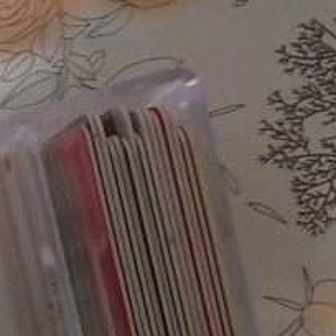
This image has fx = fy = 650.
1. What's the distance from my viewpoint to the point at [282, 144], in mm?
158
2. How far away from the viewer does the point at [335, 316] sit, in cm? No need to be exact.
16
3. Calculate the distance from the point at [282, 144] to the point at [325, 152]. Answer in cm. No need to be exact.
1
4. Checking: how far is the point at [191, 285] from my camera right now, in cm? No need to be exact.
11
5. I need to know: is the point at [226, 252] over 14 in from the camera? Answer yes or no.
no
